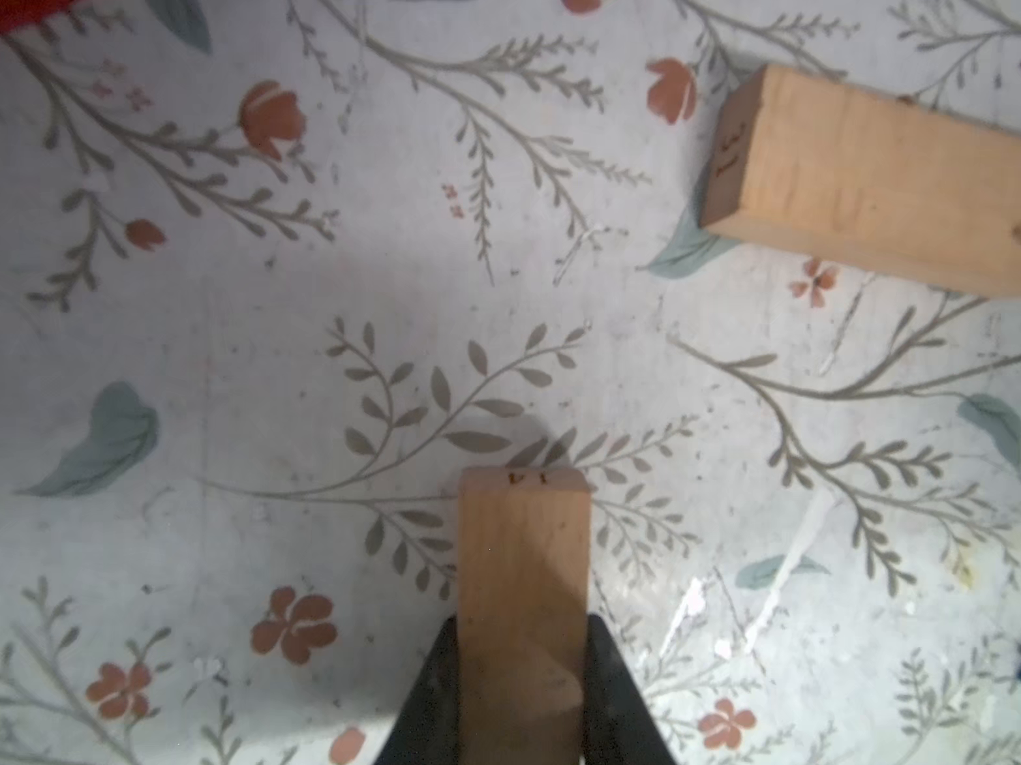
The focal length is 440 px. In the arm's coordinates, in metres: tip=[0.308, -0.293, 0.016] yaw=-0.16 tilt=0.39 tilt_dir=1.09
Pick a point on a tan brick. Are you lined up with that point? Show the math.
Tan brick: pixel (525, 542)
Where the gripper would land: (517, 646)
Error right in the picture ≈ 0.000 m
Error up in the picture ≈ 0.026 m
Picture right, in the arm's axes = (cos(yaw), sin(yaw)) = (cos(-0.16), sin(-0.16)) = (0.987, -0.159)
Picture up, in the arm's axes = (-sin(yaw), cos(yaw)) = (0.159, 0.987)
Move = error right × picture right + error up × picture up = 0.000 × (0.987, -0.159) + 0.026 × (0.159, 0.987) = (0.004, 0.026) m
Target = tip + move = (0.308, -0.293) + (0.004, 0.026) = (0.312, -0.267) m
Distance to move = √(0.004² + 0.026²) = 0.026 m
Lined up (within 0.02 m)? 0.026 ≥ 0.02, so no
